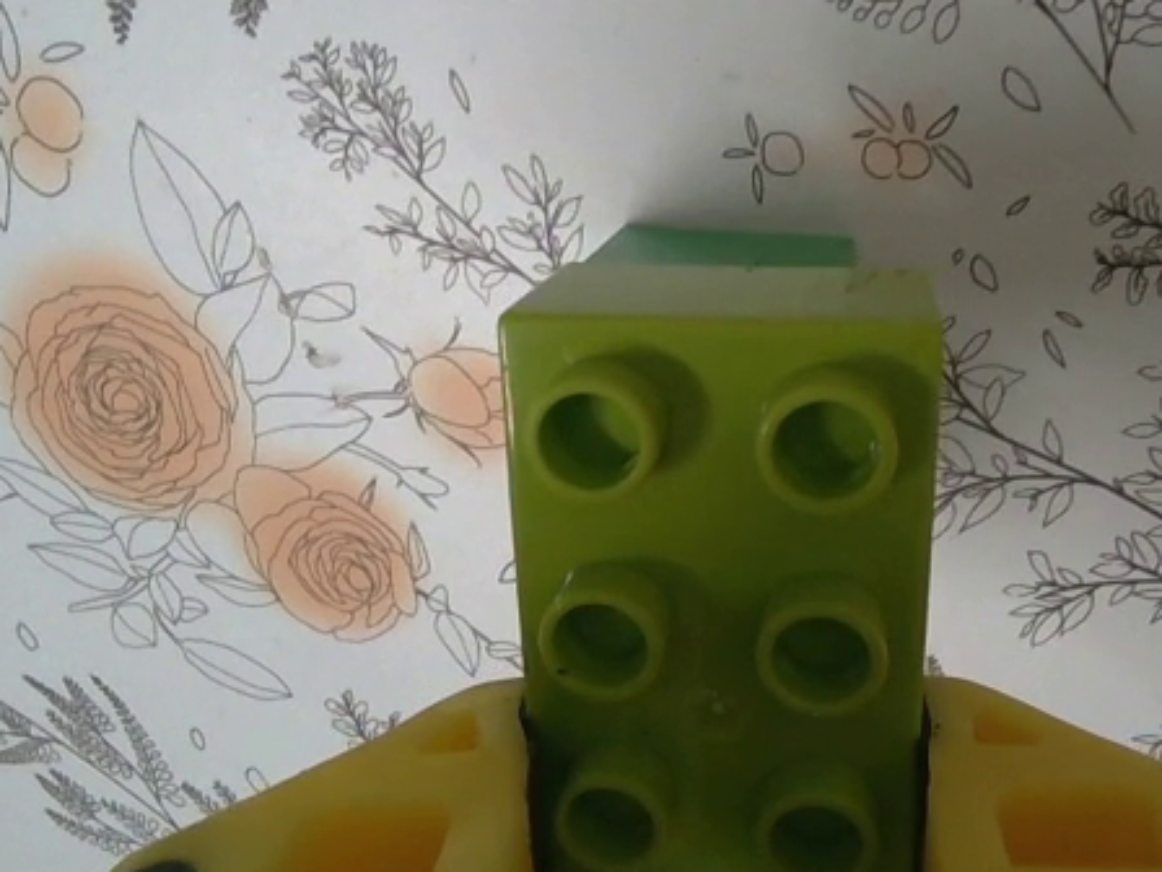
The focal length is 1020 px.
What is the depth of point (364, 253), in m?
0.145
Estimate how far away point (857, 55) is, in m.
0.127
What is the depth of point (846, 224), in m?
0.134
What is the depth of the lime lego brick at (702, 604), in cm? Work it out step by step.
Real span ≈ 3.2 cm
Edges: (520, 604), (924, 604)
Span in pixels = 924 - 520 = 404 px
Distance from the camera = focal length * real span / span in pixels = 1020 * 3.2 / 404 = 8.1 cm
